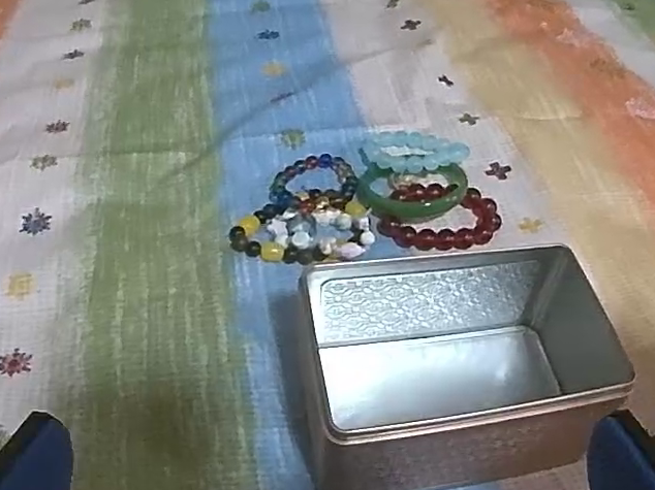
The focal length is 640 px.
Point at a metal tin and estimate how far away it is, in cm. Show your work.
Location: (448, 370)
Edge pixels: (453, 253), (477, 482)
Span in the image = √((477 − 453)² + (482 − 253)²) = 230 px
Actual span ≈ 11.2 cm
Depth = focal length × actual span ÷ span in the image = 640 × 11.2 ÷ 230 = 31.2 cm
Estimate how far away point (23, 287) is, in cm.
35.7
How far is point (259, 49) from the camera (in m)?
0.56
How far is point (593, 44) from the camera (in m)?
0.62
